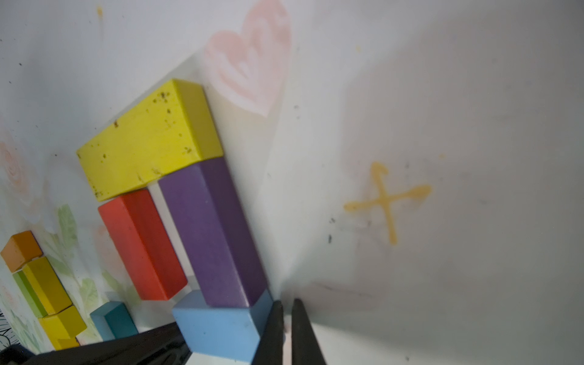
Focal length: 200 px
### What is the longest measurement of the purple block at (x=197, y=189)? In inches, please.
It's 2.3 in long.

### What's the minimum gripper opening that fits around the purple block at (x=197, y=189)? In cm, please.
3.0 cm, roughly.

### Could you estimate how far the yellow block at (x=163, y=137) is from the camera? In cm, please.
Roughly 8.1 cm.

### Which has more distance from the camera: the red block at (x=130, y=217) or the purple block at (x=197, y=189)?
The red block, it's more distant.

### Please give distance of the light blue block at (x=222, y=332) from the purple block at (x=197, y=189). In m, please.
About 0.067 m apart.

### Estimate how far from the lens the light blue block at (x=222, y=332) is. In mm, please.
I'd estimate 98 mm.

